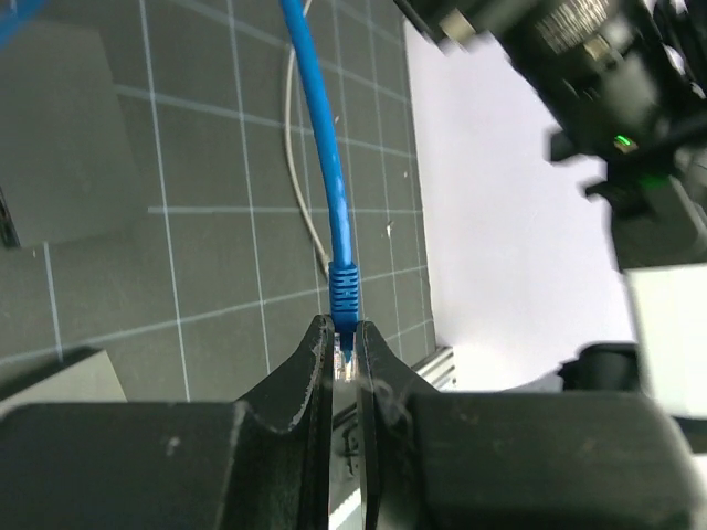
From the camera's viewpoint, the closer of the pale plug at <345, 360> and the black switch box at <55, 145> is the pale plug.
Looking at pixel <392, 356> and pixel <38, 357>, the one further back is pixel <38, 357>.
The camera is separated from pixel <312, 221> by 58.9 cm.
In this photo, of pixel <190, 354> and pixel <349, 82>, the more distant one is pixel <349, 82>.
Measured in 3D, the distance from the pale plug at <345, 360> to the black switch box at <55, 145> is 30.7 cm.
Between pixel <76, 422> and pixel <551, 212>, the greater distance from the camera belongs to pixel <551, 212>.
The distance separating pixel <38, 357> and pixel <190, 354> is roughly 13.2 cm.
